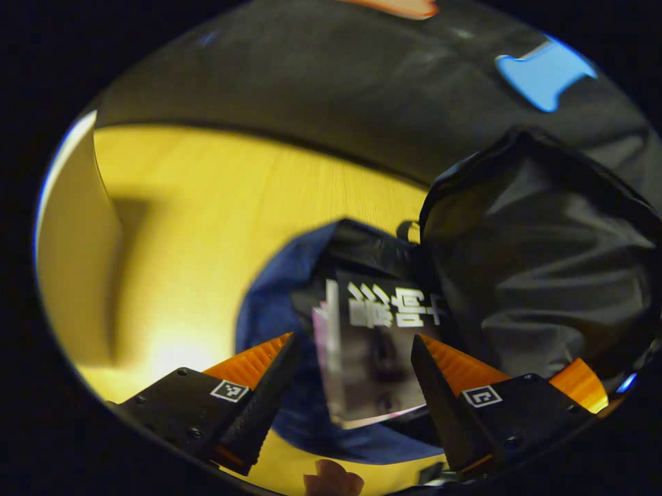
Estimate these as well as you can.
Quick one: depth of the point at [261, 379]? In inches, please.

3.2 inches.

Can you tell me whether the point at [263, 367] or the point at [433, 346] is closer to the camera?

The point at [263, 367].

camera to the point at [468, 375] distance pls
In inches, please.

2.9 inches.

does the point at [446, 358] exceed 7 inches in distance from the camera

No.

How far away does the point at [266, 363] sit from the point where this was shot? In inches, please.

3.9 inches.

